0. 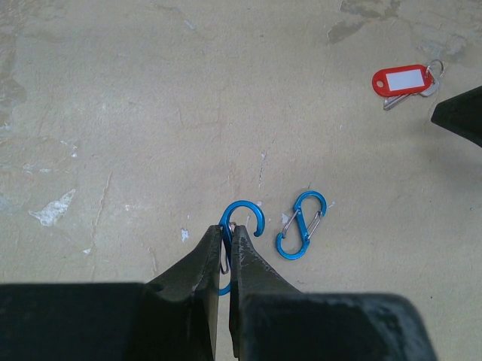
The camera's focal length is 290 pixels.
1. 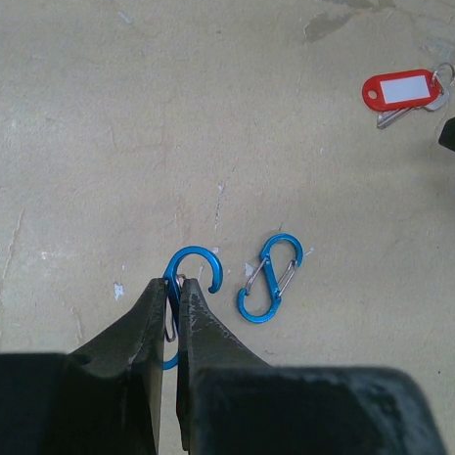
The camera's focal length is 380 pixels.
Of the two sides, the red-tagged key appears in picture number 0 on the right.
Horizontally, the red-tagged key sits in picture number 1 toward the right.
